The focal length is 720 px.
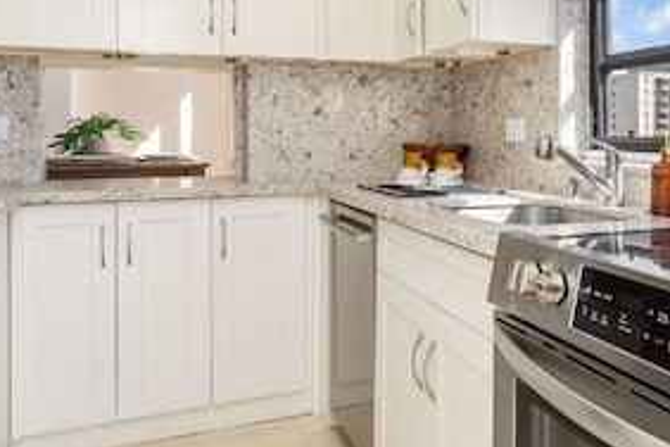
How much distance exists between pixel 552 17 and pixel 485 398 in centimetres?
133

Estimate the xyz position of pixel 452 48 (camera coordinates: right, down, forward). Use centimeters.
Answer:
(41, -61, 242)

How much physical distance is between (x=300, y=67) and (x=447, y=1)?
90 centimetres

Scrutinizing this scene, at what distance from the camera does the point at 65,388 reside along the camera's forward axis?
2.75 m

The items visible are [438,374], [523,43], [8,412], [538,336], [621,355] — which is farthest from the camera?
[8,412]

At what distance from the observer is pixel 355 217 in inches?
95.5

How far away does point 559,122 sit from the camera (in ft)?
7.53

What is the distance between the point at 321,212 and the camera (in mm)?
2863

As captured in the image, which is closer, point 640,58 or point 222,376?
point 640,58

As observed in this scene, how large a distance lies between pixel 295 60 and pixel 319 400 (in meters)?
1.35

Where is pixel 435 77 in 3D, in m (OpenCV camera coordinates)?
(0.46, -0.67, 3.20)

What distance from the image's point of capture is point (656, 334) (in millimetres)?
893

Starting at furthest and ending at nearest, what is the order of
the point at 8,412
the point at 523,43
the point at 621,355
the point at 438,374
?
the point at 8,412 → the point at 523,43 → the point at 438,374 → the point at 621,355

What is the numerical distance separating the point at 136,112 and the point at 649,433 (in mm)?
7014

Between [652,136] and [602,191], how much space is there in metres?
0.26

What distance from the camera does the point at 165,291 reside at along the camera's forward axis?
110 inches

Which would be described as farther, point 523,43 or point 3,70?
point 3,70

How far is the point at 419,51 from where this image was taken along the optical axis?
268cm

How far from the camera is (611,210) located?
5.96ft

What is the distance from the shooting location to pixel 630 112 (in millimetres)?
2127

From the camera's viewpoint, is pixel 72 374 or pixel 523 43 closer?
pixel 523 43

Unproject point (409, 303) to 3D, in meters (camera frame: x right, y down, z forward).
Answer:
(0.21, 0.20, 1.92)

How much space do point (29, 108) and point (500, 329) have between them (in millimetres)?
2259
